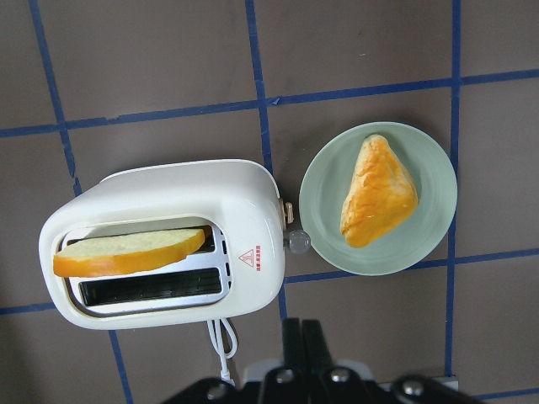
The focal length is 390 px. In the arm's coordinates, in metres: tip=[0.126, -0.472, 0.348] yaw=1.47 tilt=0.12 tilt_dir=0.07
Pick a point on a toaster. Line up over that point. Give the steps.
Toaster: at (227, 198)
Where the gripper would land: (279, 217)
Gap right in the image ≈ -0.046 m
Gap up in the image ≈ 0.024 m
Image right, in the arm's axes = (cos(yaw), sin(yaw)) = (cos(1.47), sin(1.47)) = (0.101, 0.995)
Image up, in the arm's axes = (-sin(yaw), cos(yaw)) = (-0.995, 0.101)
Move = gap right × image right + gap up × image up = -0.046 × (0.101, 0.995) + 0.024 × (-0.995, 0.101) = (-0.029, -0.043) m
New position = tip + move = (0.126, -0.472) + (-0.029, -0.043) = (0.097, -0.515) m
Distance to move = √((-0.029)² + (-0.043)²) = 0.052 m
Lined up before the move (within 0.02 m)? 0.052 ≥ 0.02, so no
